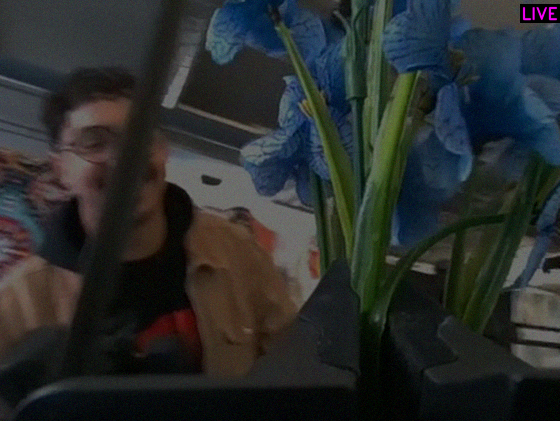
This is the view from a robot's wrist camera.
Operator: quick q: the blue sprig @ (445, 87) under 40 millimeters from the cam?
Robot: No
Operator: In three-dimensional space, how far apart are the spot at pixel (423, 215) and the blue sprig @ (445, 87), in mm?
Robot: Around 31 millimeters.
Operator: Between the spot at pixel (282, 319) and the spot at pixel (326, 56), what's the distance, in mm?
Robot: Approximately 672 millimeters.
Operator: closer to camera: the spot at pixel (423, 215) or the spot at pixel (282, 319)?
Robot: That's the spot at pixel (423, 215).
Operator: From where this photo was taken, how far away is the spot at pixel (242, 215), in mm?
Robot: The depth is 2091 millimeters.
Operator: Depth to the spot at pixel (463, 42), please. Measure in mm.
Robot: Around 100 millimeters.
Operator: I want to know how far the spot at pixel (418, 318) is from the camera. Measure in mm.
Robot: About 72 millimeters.
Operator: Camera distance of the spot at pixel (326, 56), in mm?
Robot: It's roughly 117 millimeters from the lens.
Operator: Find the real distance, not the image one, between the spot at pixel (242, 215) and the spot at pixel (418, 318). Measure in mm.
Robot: Just about 2029 millimeters.
